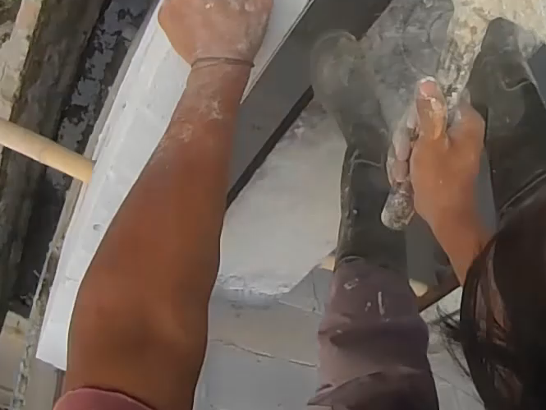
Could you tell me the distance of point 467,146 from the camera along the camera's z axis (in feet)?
1.331

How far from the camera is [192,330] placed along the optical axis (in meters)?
0.328

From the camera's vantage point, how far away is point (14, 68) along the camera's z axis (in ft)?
6.463

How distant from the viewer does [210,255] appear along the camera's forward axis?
0.370 m

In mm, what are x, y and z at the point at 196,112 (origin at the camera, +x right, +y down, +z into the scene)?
(-64, -75, 413)

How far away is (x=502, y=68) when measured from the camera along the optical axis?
2.264 feet

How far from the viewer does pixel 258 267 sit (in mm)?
1324

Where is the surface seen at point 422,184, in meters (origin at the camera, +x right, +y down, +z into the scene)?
(0.129, -0.016, 0.425)

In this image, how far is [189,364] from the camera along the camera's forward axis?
0.313m

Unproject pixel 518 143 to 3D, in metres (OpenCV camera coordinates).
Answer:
(0.338, -0.076, 0.638)

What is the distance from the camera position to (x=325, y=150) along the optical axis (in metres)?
1.024

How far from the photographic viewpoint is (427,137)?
403 millimetres
